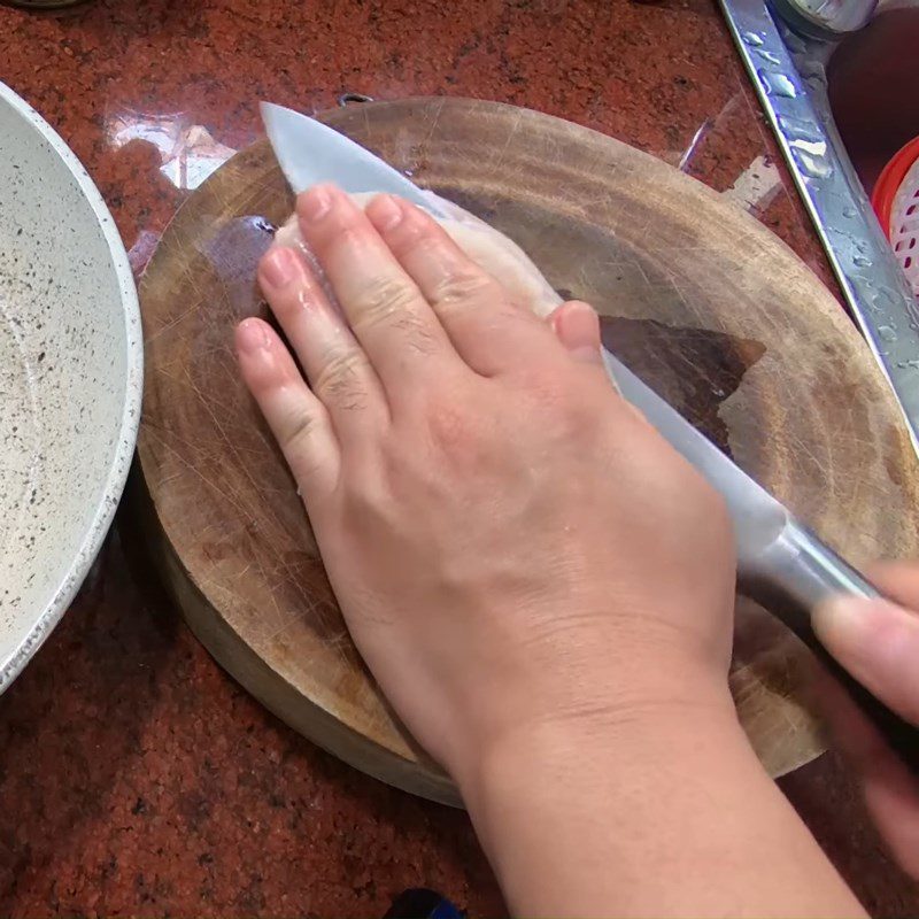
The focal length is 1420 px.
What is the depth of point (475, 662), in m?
0.440
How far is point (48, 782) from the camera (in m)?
0.476
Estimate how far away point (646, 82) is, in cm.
67.6
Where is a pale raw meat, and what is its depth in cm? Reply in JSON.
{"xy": [475, 247], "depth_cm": 52.0}
